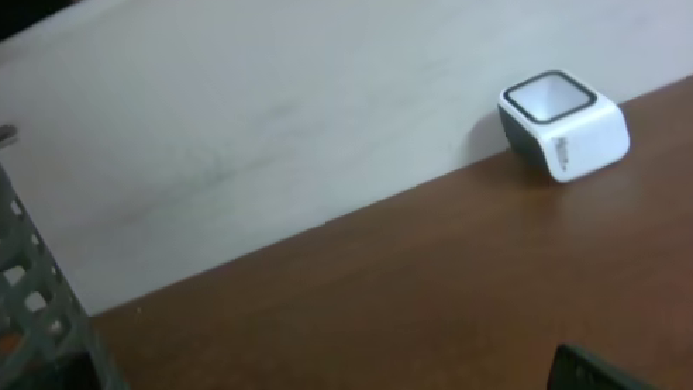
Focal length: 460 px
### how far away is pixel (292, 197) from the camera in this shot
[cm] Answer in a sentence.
Along the camera's viewing axis, pixel (292, 197) is 64.7 cm out.

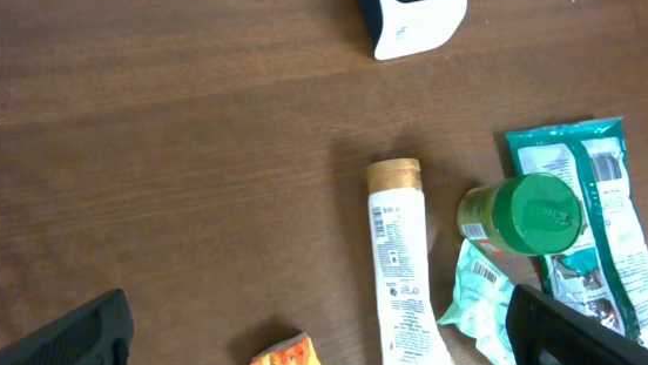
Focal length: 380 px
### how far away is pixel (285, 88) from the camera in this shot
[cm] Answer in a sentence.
Along the camera's viewing axis, pixel (285, 88) is 37.3 cm out.

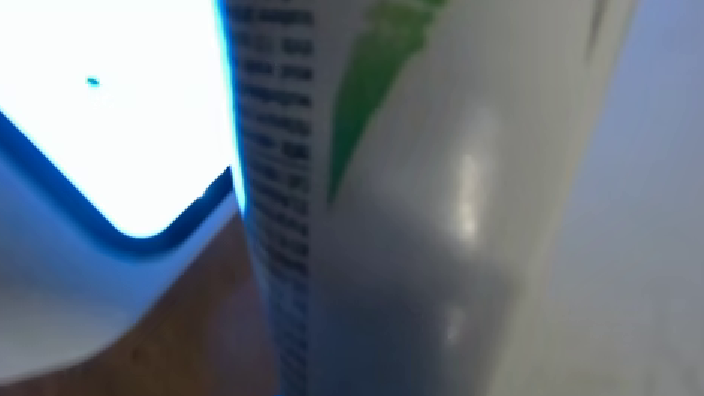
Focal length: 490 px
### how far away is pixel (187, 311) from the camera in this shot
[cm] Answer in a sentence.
Along the camera's viewing axis, pixel (187, 311) is 22.1 cm out.

